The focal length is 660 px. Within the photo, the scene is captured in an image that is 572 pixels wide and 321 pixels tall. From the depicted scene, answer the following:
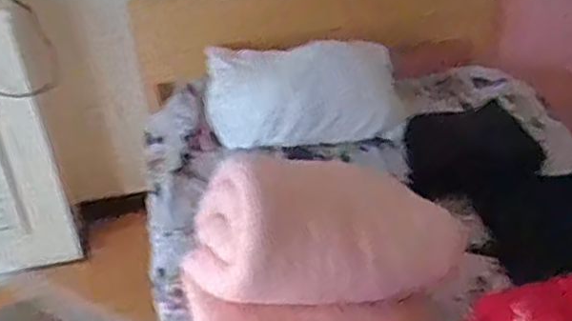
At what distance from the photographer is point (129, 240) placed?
7.307 feet

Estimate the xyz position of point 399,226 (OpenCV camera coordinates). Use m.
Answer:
(0.196, 0.113, 1.135)

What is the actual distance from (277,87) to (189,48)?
1.267ft

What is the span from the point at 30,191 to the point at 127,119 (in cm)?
37.1

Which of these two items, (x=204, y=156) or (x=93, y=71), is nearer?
(x=204, y=156)

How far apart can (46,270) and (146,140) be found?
0.548 meters

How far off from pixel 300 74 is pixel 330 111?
14.1cm

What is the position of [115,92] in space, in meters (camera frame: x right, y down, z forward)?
(-0.541, -0.215, 2.100)

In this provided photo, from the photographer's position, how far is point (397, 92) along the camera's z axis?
2063 mm

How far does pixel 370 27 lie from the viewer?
2.340 meters

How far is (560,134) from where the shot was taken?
187.0 cm

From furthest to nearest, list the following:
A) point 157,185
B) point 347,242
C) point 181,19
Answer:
point 181,19 > point 157,185 > point 347,242

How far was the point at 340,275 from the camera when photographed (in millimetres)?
1084

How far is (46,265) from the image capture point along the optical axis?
2.136 m

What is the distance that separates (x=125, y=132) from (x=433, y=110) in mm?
987

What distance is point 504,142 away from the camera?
2.144 m

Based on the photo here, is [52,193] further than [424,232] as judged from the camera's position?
Yes

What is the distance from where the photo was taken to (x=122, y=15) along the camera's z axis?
1.987 meters

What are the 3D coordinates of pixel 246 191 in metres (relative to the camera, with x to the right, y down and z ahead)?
(-0.063, 0.050, 1.055)

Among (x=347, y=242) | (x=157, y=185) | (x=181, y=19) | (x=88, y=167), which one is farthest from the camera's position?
(x=88, y=167)

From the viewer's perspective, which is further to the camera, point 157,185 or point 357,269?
point 157,185

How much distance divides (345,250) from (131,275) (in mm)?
1307

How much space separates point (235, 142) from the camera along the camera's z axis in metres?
1.909
